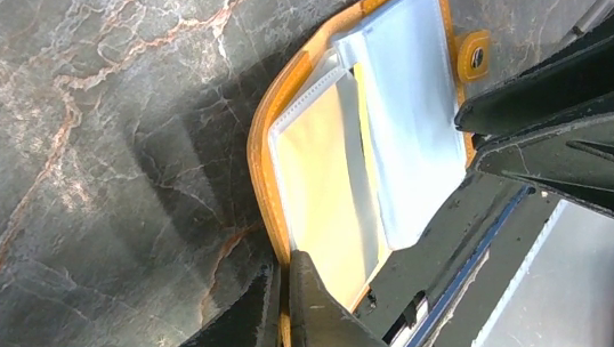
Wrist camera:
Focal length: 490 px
Q: Which has the larger depth value, the spot at pixel (418, 131) or the spot at pixel (98, 107)?
A: the spot at pixel (418, 131)
Q: hey which is further back, the spot at pixel (187, 8) or the spot at pixel (455, 168)
A: the spot at pixel (455, 168)
Q: Where along the depth axis is the spot at pixel (268, 167), counting from the camera?
A: about 13.6 centimeters
Q: How far from the spot at pixel (455, 168) is the spot at pixel (87, 280)?
A: about 17.9 centimeters
Q: What's the z-distance of the spot at pixel (87, 280) from the camera?
A: about 12.1 centimeters
Q: From this vantage point, how far off is the spot at pixel (597, 163)?
A: about 19.5 centimeters
